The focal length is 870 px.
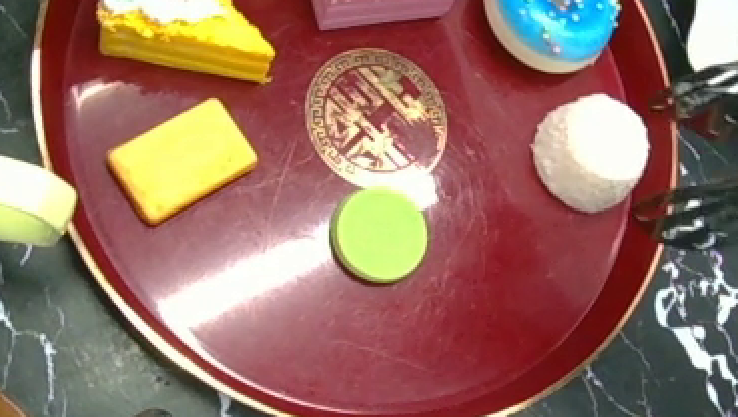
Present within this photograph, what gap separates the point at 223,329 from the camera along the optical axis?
1.233 feet

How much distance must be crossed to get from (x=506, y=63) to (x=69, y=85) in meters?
0.21

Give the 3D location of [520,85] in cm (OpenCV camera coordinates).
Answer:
(7.7, -6.2, 44.9)

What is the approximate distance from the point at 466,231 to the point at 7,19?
223 mm

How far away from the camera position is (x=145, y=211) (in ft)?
1.22

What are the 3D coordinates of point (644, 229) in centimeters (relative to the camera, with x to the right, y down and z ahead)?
(14.0, 1.1, 43.5)

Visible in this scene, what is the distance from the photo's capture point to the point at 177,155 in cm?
38.0

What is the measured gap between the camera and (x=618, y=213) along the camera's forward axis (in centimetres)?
44.6

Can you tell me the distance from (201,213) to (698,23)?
11.07 inches

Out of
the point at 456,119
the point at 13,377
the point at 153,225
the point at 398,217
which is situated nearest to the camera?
the point at 13,377

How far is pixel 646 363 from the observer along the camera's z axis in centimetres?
43.4

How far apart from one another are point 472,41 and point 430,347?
15.7 cm

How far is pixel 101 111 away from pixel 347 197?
113mm

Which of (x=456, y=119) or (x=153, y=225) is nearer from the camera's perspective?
(x=153, y=225)

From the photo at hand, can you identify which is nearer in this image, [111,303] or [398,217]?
[111,303]

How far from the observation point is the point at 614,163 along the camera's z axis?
421 mm

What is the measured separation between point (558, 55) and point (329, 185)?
129 mm

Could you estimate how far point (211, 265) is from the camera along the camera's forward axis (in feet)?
1.25

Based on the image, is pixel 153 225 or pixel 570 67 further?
pixel 570 67

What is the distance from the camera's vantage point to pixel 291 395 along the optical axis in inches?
14.79

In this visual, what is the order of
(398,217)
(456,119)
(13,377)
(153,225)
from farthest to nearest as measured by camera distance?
1. (456,119)
2. (398,217)
3. (153,225)
4. (13,377)

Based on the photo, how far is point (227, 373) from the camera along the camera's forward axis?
37.0 centimetres

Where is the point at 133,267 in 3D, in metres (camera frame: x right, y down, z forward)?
(-0.099, 0.026, 0.372)
